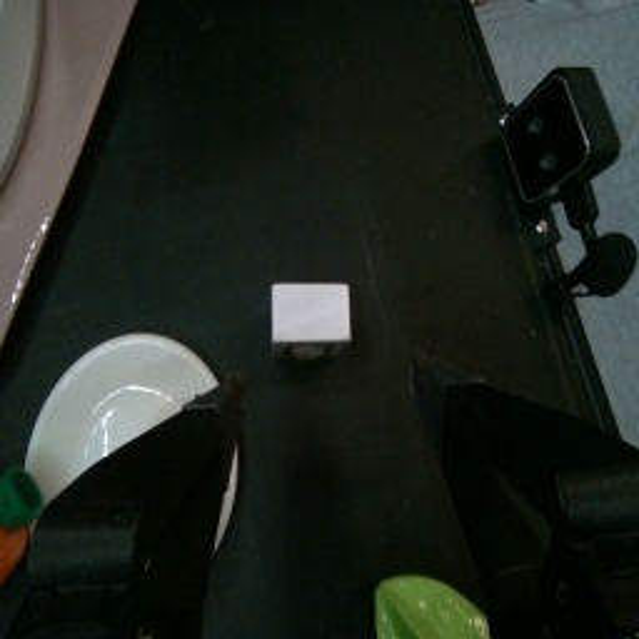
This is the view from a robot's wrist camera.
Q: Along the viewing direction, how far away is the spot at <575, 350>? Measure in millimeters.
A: approx. 246 millimeters
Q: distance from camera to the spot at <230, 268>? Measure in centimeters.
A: approx. 23.0 centimeters
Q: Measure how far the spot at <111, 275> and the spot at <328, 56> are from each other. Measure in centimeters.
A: approx. 17.2 centimeters
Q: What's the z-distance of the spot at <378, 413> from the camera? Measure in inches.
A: approx. 8.9 inches
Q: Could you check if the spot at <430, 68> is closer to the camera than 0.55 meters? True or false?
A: true
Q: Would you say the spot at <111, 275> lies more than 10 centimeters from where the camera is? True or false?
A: true
